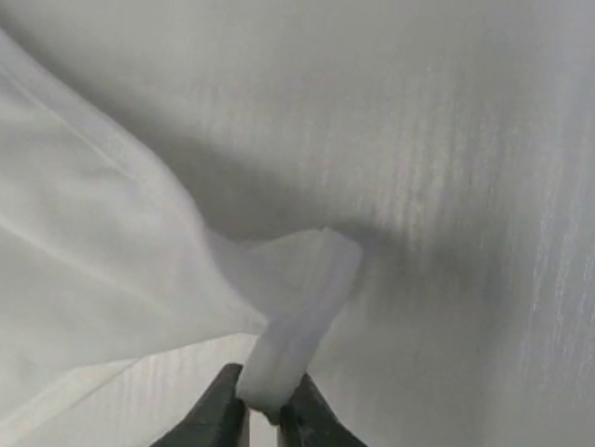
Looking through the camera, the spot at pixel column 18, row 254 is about 17.4 centimeters away.
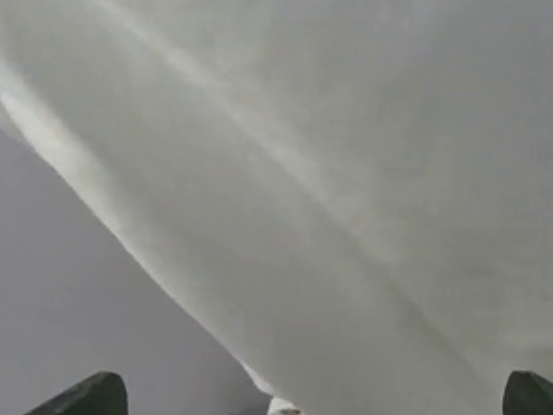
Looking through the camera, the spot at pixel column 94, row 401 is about 12.8 centimeters away.
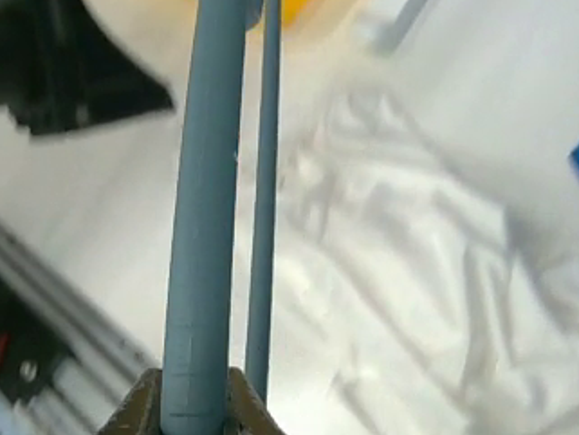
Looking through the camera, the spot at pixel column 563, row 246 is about 42.6 centimeters away.
